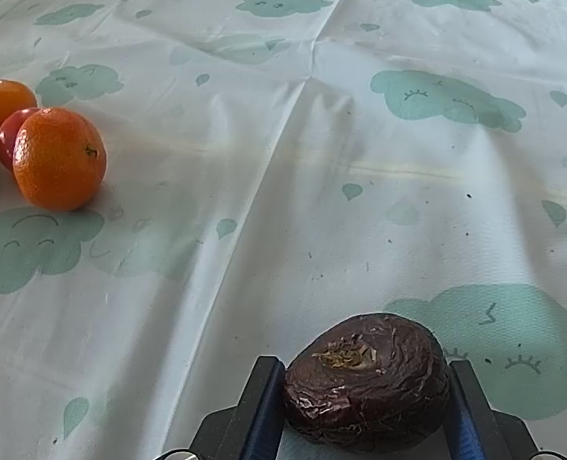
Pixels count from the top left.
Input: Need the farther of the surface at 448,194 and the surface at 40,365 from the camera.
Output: The surface at 448,194 is further away.
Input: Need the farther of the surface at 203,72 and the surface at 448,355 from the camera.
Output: The surface at 203,72 is further away.
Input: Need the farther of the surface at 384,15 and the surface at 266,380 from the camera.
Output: The surface at 384,15 is further away.
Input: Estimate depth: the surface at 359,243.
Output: Approximately 15.7 centimeters.
